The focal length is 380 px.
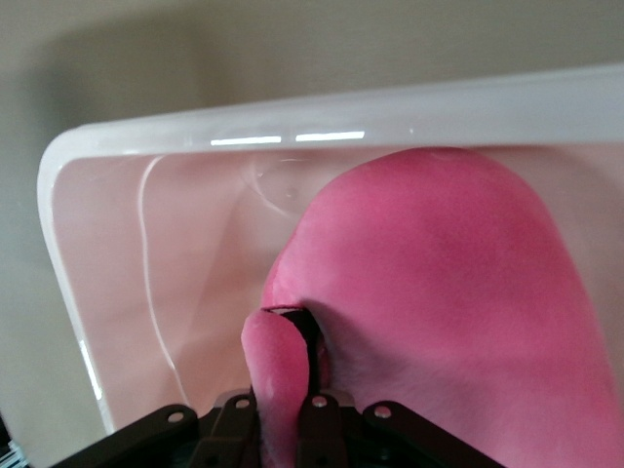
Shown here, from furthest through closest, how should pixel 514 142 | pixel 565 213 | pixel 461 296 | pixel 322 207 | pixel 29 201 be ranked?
pixel 29 201 → pixel 565 213 → pixel 322 207 → pixel 461 296 → pixel 514 142

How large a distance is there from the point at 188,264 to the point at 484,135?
227 mm

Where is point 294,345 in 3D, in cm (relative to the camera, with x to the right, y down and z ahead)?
(-0.7, 3.7, 12.5)

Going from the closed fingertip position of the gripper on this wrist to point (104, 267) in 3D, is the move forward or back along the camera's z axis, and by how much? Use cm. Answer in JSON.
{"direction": "forward", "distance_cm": 5.2}

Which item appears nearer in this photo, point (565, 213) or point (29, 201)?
point (565, 213)

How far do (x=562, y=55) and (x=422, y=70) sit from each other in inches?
2.53

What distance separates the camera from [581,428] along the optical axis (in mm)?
145

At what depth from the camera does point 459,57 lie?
0.635ft

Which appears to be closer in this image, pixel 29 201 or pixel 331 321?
pixel 331 321

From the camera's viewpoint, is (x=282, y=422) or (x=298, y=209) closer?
(x=282, y=422)

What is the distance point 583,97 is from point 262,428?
11.1 cm

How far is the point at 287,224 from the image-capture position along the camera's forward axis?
0.293 meters

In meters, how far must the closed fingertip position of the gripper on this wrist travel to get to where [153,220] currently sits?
0.134

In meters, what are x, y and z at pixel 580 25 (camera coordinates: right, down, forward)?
(0.118, -0.093, 0.166)

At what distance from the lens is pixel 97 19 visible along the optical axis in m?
0.323

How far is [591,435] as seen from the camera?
0.478ft

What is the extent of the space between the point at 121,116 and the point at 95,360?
0.748 feet

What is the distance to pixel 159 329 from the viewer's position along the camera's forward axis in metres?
0.250

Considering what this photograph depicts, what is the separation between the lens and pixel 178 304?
26.1cm

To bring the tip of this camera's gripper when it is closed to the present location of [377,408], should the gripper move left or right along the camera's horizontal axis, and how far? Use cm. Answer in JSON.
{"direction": "right", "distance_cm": 2.9}

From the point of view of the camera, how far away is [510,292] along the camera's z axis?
5.62 inches

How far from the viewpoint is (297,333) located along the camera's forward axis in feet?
0.434

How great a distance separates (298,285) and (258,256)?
0.159 m

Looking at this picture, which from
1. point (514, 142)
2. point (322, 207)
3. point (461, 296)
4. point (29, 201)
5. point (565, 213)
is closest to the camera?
point (514, 142)

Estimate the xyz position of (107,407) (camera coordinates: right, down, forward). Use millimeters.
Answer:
(-125, 104, 226)

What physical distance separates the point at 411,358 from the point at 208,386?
19.1 cm

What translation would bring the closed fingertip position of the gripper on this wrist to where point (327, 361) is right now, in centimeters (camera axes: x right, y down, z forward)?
(1.6, -1.0, -1.4)
